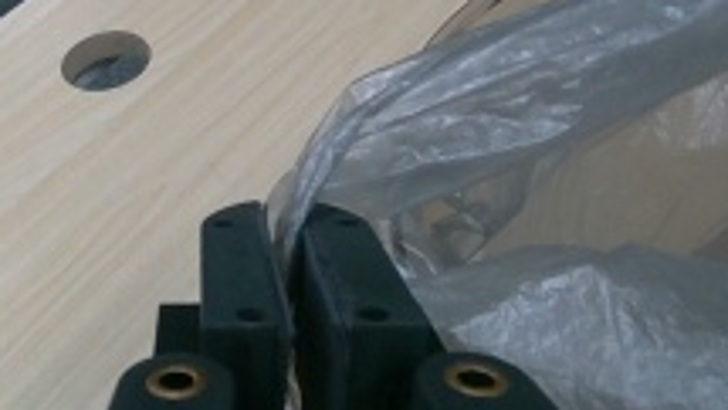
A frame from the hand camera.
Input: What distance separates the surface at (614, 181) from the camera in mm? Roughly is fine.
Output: 159 millimetres
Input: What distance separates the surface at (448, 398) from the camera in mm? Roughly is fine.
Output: 70 millimetres
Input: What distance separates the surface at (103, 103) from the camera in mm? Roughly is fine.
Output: 363 millimetres
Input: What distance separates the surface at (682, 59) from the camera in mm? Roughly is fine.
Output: 126 millimetres
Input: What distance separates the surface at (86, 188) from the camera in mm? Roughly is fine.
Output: 327 millimetres
